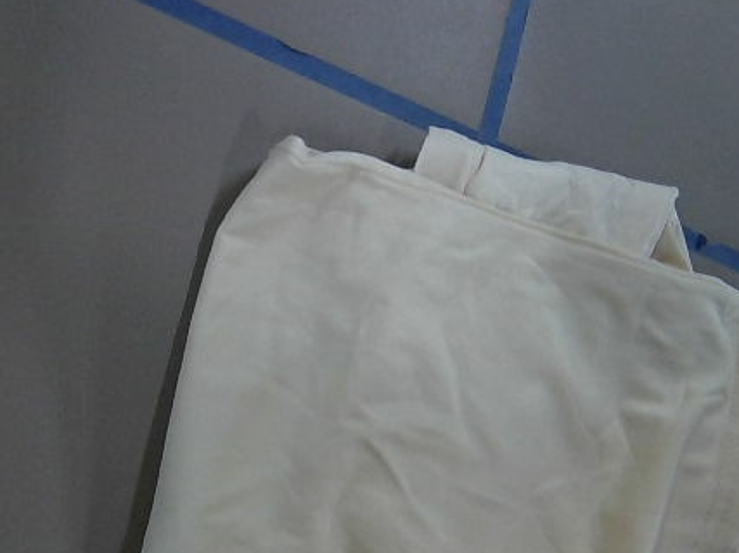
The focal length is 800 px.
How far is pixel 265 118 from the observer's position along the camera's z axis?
0.320 m

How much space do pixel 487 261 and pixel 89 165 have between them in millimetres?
166

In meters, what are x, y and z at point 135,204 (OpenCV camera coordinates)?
(-0.088, -0.027, 0.298)

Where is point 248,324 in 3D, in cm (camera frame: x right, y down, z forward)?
(-4.6, 1.8, 30.4)

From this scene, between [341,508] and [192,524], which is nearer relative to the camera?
[192,524]

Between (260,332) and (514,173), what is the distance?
0.431 feet

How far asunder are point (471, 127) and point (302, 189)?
90mm

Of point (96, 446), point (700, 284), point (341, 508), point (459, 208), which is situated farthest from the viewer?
point (700, 284)

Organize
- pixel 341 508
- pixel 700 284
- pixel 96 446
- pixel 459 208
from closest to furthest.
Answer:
pixel 96 446 < pixel 341 508 < pixel 459 208 < pixel 700 284

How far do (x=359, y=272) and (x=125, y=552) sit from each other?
5.39 inches

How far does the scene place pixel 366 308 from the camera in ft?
1.061

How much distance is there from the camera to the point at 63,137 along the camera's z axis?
29.0 centimetres

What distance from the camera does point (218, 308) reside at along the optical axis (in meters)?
0.300

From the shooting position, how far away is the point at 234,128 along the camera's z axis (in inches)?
12.40

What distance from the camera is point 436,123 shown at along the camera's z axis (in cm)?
35.1

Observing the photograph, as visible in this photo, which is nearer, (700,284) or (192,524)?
(192,524)

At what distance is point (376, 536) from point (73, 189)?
17.8 cm

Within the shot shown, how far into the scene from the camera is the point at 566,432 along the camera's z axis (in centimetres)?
35.9

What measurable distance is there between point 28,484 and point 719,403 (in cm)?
30.8

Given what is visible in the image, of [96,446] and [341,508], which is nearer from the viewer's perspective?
[96,446]

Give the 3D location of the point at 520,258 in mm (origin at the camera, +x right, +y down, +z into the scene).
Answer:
(65, -8, 352)

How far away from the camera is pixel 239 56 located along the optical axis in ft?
1.043

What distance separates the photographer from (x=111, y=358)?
0.948 ft
